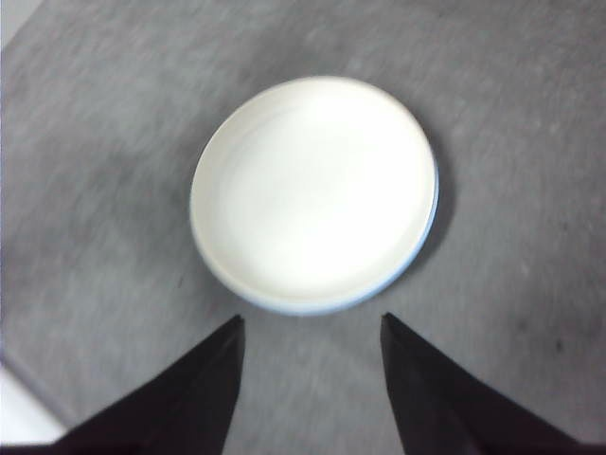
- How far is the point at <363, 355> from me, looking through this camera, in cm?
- 31.6 cm.
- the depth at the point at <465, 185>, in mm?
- 338 mm from the camera.
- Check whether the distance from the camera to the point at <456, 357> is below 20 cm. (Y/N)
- N
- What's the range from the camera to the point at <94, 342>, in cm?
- Around 39.1 cm.
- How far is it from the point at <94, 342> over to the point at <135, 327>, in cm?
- 4.4 cm
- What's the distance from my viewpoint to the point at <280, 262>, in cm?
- 35.5 cm.
